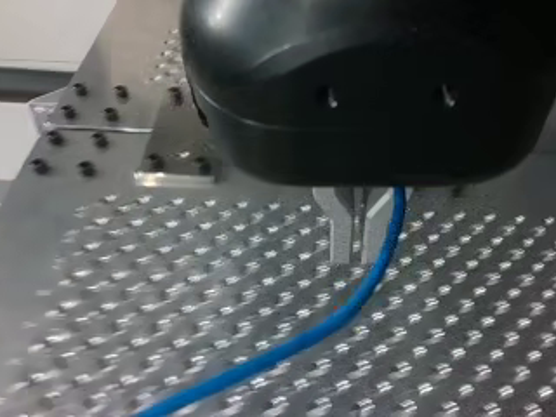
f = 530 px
How far away from the viewer does the spot at pixel (134, 297) sit? Use millimeters.
I'd estimate 282 mm.
Please estimate how far the spot at pixel (332, 311) lies from the spot at pixel (134, 297). Use millimeters.
Around 104 mm.
For this image, is the camera closer to the spot at pixel (228, 377) or not, when compared with the spot at pixel (537, 271)?
yes
More than 100 mm between the camera and the spot at pixel (204, 296)?
yes
Could you figure out which of the spot at pixel (138, 46) and the spot at pixel (497, 200) is farther away?
Looks like the spot at pixel (138, 46).
